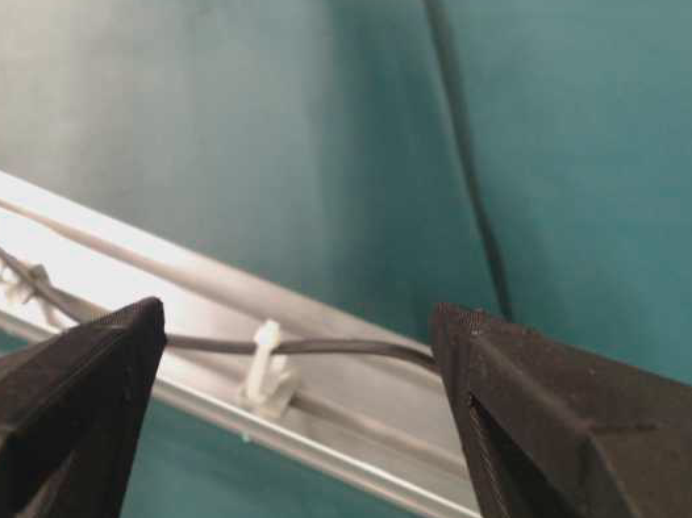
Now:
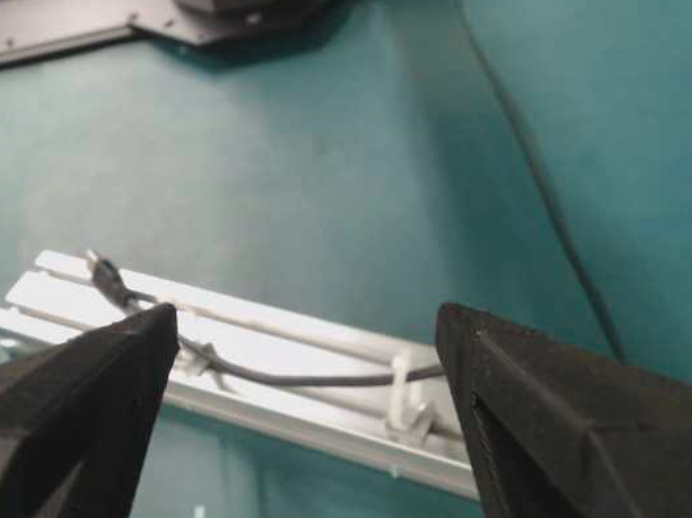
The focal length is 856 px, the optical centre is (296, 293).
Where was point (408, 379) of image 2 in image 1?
[273, 352]
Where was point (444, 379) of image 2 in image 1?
[313, 341]
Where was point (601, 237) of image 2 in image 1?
[508, 171]
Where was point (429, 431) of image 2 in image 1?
[290, 403]
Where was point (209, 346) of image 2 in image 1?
[40, 269]
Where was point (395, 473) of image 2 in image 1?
[245, 438]
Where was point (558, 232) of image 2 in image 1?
[462, 158]
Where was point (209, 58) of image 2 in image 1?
out of view
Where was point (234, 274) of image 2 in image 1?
[82, 162]
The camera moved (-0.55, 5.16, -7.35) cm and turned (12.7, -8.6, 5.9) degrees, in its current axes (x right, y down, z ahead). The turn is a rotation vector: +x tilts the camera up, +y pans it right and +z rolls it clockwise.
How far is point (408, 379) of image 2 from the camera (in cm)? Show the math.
Same point in image 1: (273, 352)
Lens distortion: small
Corrected for the turn = (273, 352) rotated by (-12.7, 8.6, -5.9) degrees = (421, 546)
Parallax in y = 546 - 379 = 167 px
Pixels from centre = 546 - 293 = 253 px
Depth = (focal length * move down - pixels from centre * move ahead) / parallax = (856 * 5.16 - 253 * (-7.35)) / 167 = (4416.96 - (-1859.55)) / 167 = 6276.51 / 167 = 37.6 cm
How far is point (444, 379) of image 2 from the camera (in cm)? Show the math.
Same point in image 1: (313, 341)
Lens distortion: small
Corrected for the turn = (313, 341) rotated by (-12.7, 8.6, -5.9) degrees = (462, 530)
Parallax in y = 530 - 379 = 151 px
Pixels from centre = 530 - 293 = 237 px
Depth = (focal length * move down - pixels from centre * move ahead) / parallax = (856 * 5.16 - 237 * (-7.35)) / 151 = (4416.96 - (-1741.95)) / 151 = 6158.91 / 151 = 40.8 cm
